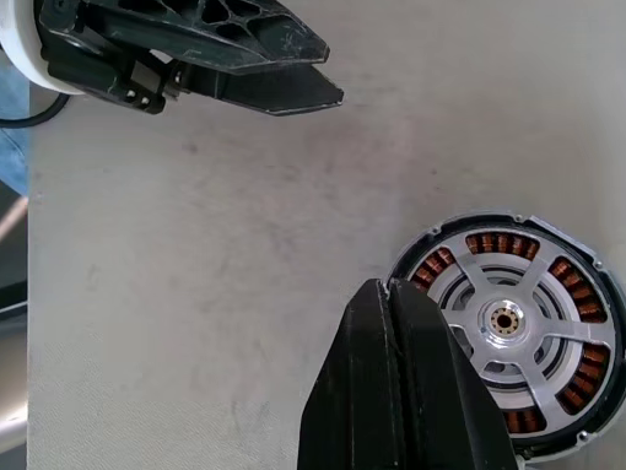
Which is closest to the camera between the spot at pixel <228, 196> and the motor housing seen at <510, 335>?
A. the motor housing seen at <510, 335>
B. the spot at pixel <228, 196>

A

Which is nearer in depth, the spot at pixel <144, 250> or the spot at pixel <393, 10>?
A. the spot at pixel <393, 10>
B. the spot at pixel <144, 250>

B

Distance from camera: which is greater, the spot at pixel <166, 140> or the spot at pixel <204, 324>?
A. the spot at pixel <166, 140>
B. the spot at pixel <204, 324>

A

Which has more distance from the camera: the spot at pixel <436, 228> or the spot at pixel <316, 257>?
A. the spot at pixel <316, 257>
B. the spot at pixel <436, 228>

A

